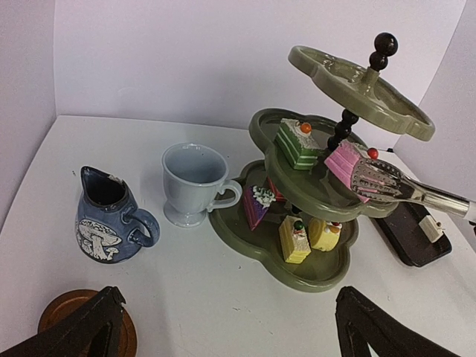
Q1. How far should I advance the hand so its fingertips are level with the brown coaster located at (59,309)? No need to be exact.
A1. about 6 centimeters

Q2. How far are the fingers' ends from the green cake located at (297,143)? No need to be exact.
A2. about 23 centimeters

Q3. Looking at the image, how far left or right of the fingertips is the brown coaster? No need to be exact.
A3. left: 18 centimeters

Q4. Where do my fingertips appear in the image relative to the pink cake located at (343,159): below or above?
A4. below

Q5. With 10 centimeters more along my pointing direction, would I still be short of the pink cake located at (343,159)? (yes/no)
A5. yes

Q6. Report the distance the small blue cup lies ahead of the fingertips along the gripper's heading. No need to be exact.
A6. about 14 centimeters

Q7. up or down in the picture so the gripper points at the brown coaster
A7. down

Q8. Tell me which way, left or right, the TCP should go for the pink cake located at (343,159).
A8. right

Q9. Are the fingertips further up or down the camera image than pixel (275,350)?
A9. up

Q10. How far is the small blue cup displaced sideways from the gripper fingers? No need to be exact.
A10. left: 13 centimeters

